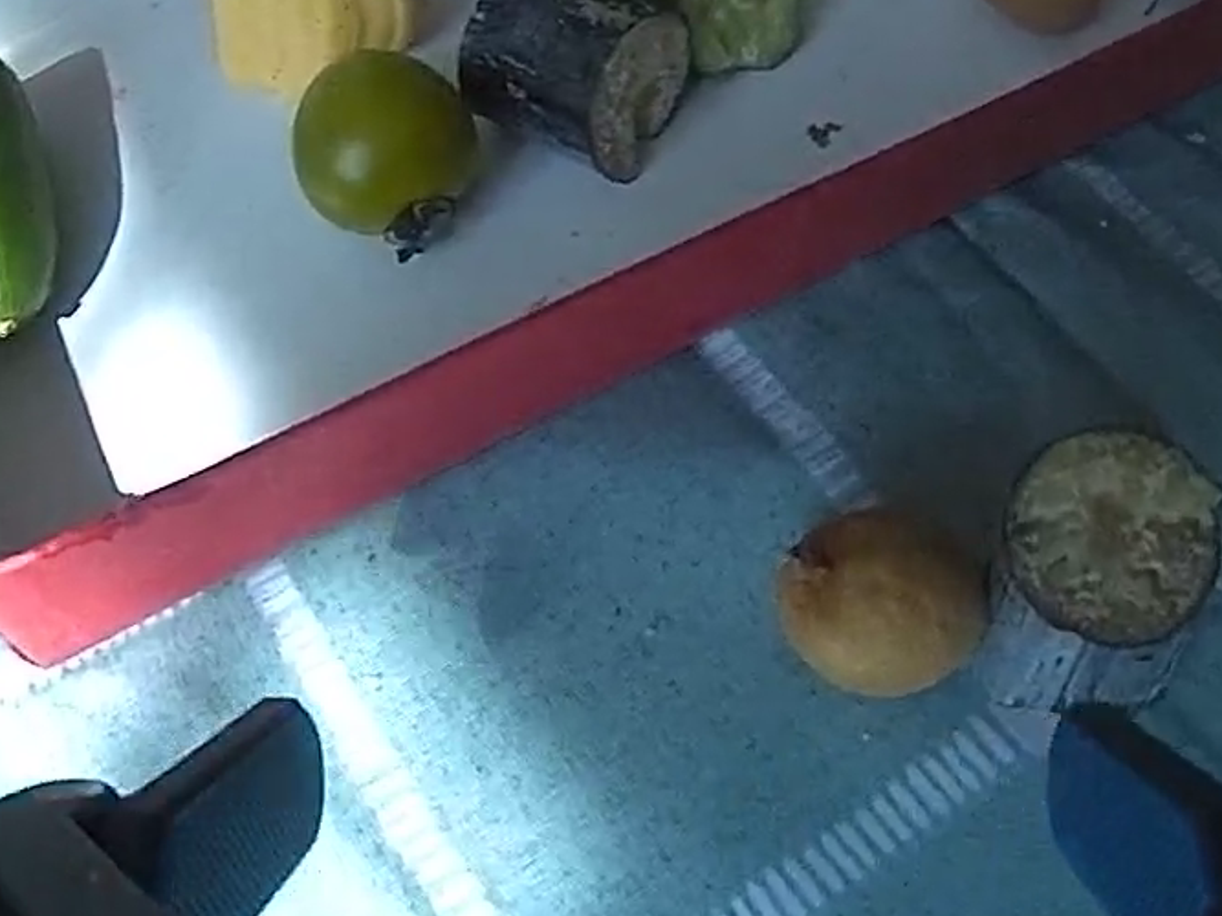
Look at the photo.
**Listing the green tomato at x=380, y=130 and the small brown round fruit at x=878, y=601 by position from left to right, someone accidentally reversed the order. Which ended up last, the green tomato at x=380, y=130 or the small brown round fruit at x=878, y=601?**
The green tomato

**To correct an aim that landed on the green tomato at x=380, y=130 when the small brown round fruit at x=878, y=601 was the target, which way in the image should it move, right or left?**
Right

